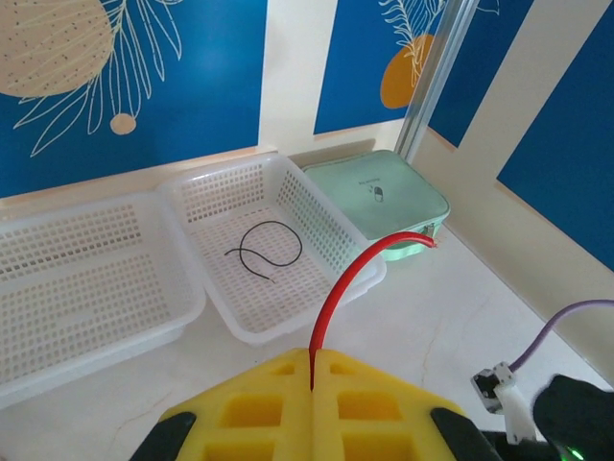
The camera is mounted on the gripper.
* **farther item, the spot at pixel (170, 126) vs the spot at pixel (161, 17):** The spot at pixel (170, 126).
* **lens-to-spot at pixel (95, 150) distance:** 56.7 cm.
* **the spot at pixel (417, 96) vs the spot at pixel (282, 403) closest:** The spot at pixel (282, 403).
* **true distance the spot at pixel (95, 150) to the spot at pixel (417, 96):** 66.0 cm.
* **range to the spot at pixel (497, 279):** 75.0 cm.
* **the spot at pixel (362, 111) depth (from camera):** 80.4 cm.
